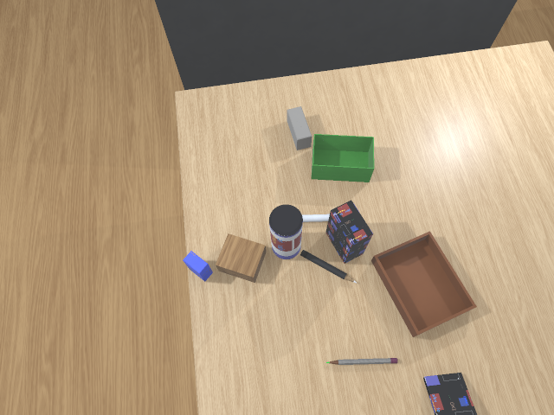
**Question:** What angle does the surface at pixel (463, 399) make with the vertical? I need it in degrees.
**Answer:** 71

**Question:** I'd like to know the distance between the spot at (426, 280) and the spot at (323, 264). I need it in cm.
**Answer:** 18

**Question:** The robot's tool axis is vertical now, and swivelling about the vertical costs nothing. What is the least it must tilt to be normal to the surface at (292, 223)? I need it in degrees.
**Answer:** 0

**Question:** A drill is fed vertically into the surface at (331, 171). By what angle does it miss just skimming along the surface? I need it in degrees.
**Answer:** 0

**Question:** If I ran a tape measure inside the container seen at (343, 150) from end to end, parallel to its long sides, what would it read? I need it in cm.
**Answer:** 11

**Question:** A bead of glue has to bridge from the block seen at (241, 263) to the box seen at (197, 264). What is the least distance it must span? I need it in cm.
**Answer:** 1

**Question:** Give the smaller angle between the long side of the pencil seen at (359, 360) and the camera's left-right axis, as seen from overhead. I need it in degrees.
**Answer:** 1

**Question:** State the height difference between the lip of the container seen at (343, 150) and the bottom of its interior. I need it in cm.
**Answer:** 5

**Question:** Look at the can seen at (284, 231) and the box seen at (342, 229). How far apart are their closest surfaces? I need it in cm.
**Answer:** 5

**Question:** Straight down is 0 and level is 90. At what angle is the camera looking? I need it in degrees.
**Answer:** 24

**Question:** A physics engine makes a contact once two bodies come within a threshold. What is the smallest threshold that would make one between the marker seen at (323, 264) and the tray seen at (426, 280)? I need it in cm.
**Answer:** 4

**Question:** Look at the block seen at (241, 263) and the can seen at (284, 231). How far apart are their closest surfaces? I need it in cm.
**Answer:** 1

